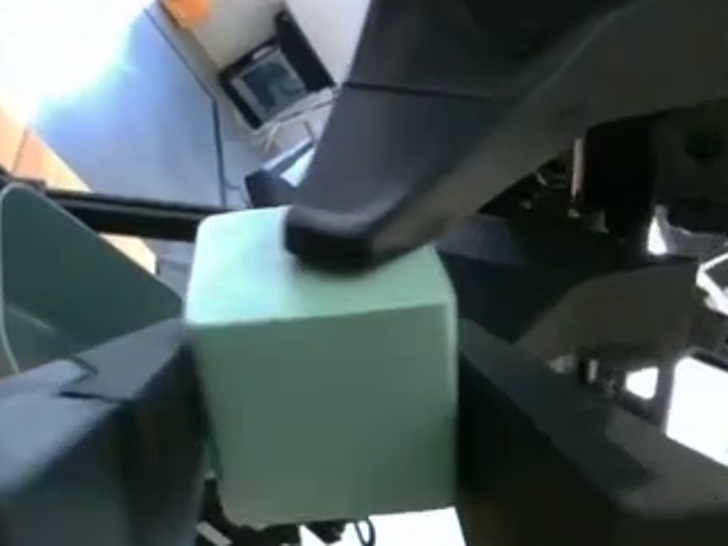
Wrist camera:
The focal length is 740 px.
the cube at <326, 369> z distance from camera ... 0.09 m
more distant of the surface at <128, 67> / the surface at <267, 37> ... the surface at <267, 37>
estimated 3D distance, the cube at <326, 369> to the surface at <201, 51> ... 4.76 m
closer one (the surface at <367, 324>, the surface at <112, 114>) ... the surface at <367, 324>
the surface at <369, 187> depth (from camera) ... 0.10 m
